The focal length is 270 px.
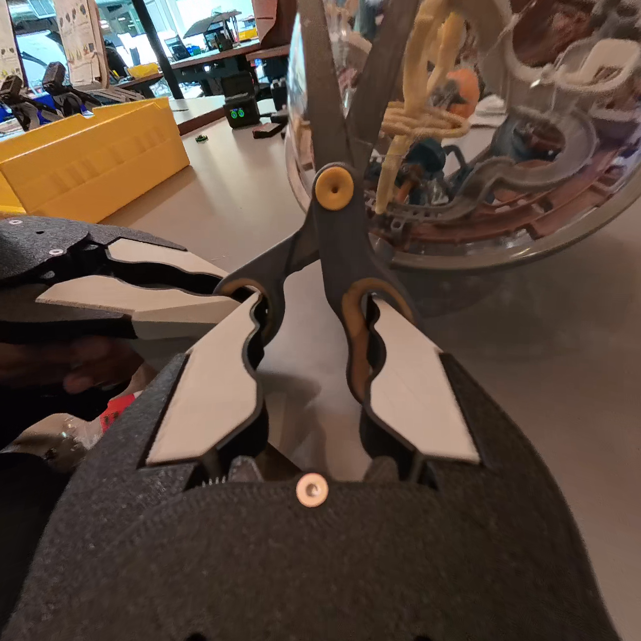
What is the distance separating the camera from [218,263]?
0.286 meters

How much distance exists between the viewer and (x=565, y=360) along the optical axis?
6.15 inches

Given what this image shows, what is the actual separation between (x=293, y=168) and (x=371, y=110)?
0.238ft

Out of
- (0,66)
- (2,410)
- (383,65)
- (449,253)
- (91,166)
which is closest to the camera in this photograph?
(383,65)

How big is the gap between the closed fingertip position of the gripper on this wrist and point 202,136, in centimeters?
71.0

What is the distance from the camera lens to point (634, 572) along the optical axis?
10.0 centimetres

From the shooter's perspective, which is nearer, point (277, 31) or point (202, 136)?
point (202, 136)

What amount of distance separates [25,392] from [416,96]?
26.3 cm

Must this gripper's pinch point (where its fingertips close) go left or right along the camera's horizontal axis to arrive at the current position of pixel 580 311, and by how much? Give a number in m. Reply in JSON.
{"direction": "right", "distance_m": 0.169}

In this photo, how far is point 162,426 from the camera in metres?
0.068

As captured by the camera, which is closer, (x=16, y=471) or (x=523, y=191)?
(x=523, y=191)

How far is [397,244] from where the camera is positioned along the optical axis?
0.424 feet

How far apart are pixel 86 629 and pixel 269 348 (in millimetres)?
163

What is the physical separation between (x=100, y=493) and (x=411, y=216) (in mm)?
134

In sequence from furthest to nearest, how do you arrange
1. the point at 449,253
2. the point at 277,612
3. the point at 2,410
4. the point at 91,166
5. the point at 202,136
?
the point at 202,136 > the point at 91,166 > the point at 2,410 > the point at 449,253 > the point at 277,612

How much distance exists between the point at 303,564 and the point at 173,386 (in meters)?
0.058

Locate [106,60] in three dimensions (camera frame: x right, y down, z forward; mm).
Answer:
(-726, -883, 912)

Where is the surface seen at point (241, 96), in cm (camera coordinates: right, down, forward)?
(-18.2, -52.0, 62.4)

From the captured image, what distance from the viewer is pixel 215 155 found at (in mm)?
544

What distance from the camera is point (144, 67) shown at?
3.225m

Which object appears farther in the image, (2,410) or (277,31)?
(277,31)

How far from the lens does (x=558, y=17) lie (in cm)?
7.6

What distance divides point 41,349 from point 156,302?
74 mm

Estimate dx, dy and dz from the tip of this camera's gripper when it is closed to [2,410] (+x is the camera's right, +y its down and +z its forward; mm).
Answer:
(-201, 71, 18)

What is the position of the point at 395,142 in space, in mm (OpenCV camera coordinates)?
(30, -71, 108)

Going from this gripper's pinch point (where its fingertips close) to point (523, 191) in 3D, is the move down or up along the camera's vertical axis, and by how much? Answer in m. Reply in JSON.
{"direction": "up", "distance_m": 0.035}

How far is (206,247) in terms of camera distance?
311 mm
